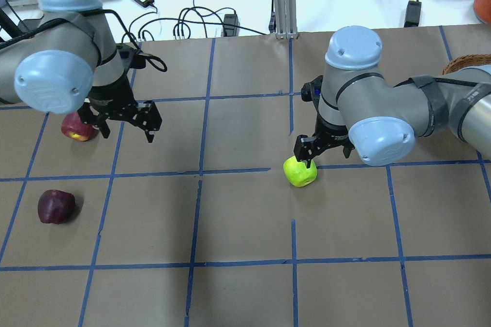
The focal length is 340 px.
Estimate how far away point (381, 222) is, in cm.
81.2
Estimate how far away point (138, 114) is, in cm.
64.9
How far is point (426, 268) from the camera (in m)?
0.766
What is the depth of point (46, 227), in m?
0.854
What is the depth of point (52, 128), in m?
0.978
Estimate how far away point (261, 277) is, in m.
0.774
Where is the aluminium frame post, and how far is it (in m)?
(286, 28), 1.035 m
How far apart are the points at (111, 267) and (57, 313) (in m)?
0.144
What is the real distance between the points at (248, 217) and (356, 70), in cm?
48.4
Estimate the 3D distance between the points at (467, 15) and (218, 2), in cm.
89.7
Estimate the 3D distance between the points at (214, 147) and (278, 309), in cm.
44.7
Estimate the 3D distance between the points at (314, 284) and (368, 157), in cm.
41.8
